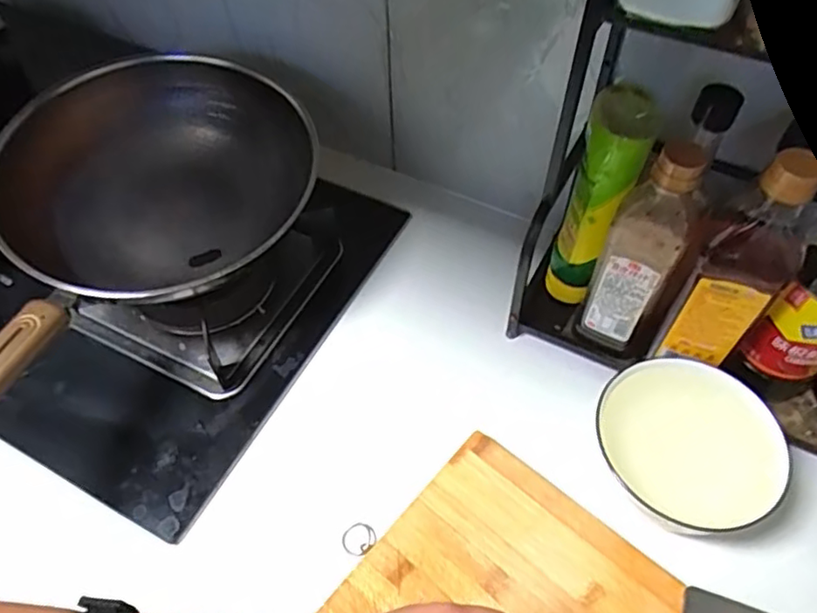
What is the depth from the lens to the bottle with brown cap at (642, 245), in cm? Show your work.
Edge pixels: (697, 145), (598, 343)
Real span across the line of sight ≈ 19.0 cm
Span in pixels = √((697 - 598)² + (343 - 145)²) = 221 px
Focal length ≈ 630 px
Depth = focal length · real span / span in pixels = 630 · 19.0 / 221 = 54.2 cm
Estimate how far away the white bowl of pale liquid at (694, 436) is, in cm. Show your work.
Edge pixels: (599, 446), (789, 446)
Real span across the line of sight ≈ 16.4 cm
Span in pixels = 789 - 599 = 190 px
Depth = focal length · real span / span in pixels = 630 · 16.4 / 190 = 54.4 cm
